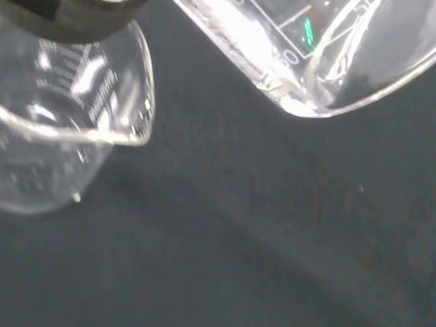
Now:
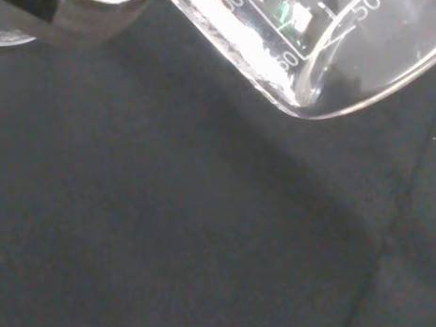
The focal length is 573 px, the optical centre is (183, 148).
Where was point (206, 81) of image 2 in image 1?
[226, 219]
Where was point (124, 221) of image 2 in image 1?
out of view
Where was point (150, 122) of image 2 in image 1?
[178, 263]
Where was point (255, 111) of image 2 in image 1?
[273, 241]
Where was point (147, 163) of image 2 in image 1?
[178, 300]
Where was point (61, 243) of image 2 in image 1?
out of view
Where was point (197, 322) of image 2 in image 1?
out of view
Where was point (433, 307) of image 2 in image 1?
out of view
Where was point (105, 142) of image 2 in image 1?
[140, 286]
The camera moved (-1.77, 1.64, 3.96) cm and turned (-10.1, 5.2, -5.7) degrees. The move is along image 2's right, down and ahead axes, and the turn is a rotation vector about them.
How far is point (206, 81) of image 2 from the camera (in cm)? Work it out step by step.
In image 1: (226, 219)
Lens distortion: small
Without the rotation = (226, 219) rotated by (10.1, -5.2, 5.7) degrees = (172, 119)
Disparity in y = 119 - 81 = 38 px
Pixels from centre = 119 - 148 = -29 px
Depth = (focal length * move down - pixels from centre * move ahead) / disparity = (573 * 1.64 - (-29) * 3.96) / 38 = (939.72 - (-114.84)) / 38 = 1054.56 / 38 = 27.8 cm
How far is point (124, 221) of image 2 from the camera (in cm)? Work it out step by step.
In image 1: out of view, so can't triangulate
Estimated depth: about 24.7 cm
